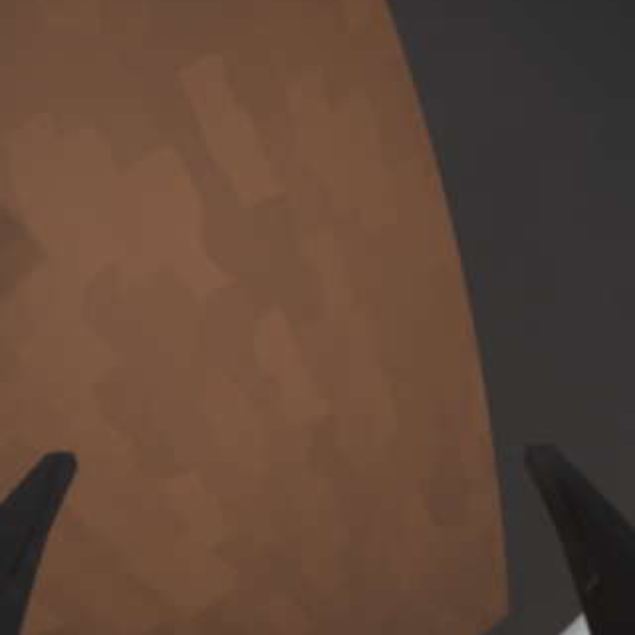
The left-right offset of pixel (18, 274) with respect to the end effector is 0.154 m left.
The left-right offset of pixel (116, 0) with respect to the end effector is 0.097 m left.
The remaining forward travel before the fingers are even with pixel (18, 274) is 0.172 m.
